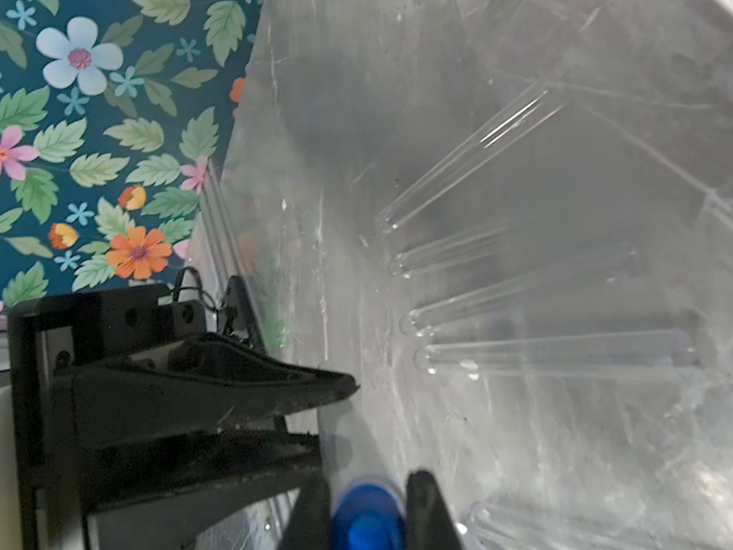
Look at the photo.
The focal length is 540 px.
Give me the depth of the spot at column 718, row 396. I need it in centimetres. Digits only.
18.2
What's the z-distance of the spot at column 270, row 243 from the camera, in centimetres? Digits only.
51.8
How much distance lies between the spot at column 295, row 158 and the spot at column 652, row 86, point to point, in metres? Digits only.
0.327
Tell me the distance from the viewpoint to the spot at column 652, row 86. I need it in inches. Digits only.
7.8
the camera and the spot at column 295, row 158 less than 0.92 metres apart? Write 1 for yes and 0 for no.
1
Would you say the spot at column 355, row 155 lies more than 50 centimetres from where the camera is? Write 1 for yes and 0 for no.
0
